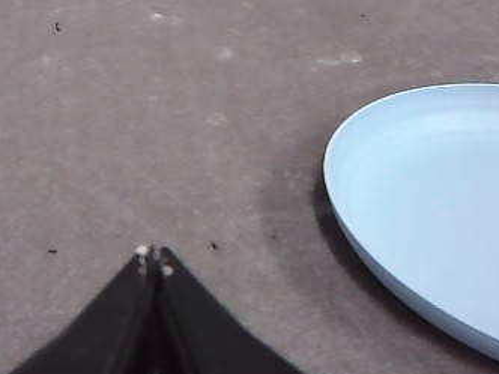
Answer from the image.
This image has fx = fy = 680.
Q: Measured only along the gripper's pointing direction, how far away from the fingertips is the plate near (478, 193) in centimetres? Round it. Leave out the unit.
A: 19
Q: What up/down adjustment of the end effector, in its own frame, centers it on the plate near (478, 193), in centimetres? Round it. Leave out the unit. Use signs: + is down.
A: 7
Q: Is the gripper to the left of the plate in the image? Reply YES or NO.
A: YES
